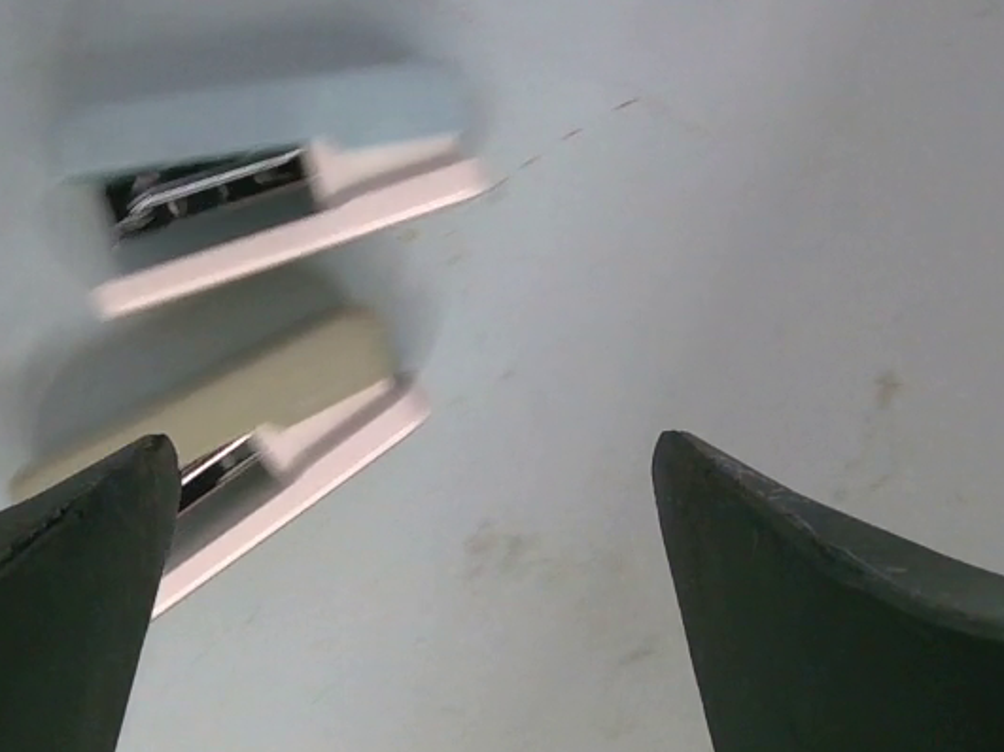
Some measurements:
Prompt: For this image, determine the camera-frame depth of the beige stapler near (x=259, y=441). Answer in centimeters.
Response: approximately 20.9 cm

